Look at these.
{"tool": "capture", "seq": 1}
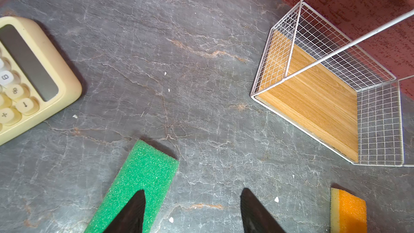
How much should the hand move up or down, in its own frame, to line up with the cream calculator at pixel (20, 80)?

Seen from the wrist camera, the cream calculator at pixel (20, 80) sits off the gripper axis vertically, at 34 mm up.

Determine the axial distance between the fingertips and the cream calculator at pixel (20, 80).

The approach depth from the fingertips to the cream calculator at pixel (20, 80) is about 120 mm.

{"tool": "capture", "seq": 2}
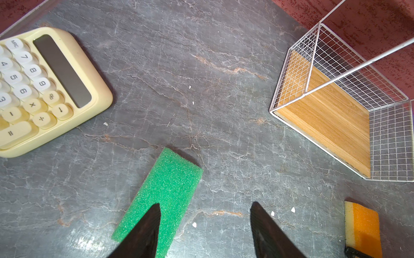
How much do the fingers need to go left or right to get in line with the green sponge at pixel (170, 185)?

The off-center distance of the green sponge at pixel (170, 185) from the gripper centerline is 46 mm left.

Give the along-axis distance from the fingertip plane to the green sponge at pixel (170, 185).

Measured along the approach axis, the fingertips are short of the green sponge at pixel (170, 185) by 85 mm.

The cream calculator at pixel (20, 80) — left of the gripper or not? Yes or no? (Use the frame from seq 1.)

Yes.

